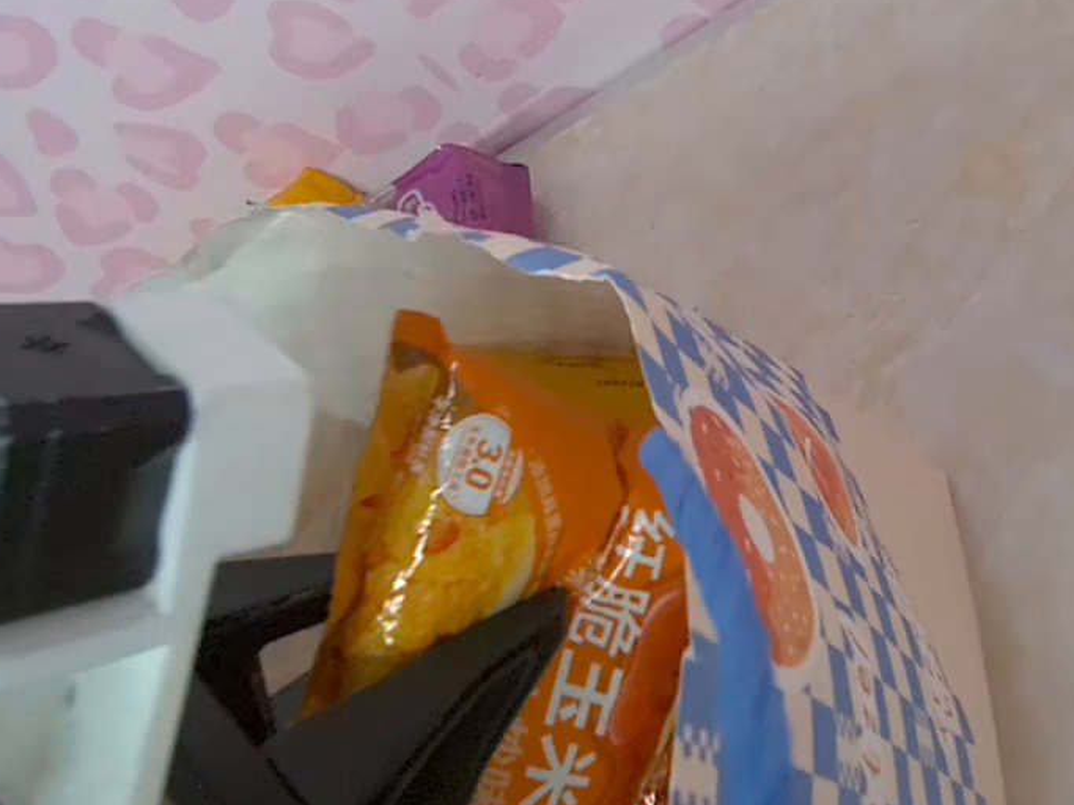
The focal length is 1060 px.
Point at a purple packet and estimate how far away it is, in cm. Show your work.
Pixel: (470, 172)
Endpoints: (407, 172), (532, 204)
Span in the image = sqrt((532 - 407)^2 + (204 - 172)^2) = 129 px
True span ≈ 7.4 cm
Depth = focal length * true span / span in the image = 1060 * 7.4 / 129 = 60.8 cm
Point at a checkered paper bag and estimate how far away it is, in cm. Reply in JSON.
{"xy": [827, 735], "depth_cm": 16.2}
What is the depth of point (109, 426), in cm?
12.4
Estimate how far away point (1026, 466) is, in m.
0.41
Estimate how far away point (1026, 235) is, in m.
0.46
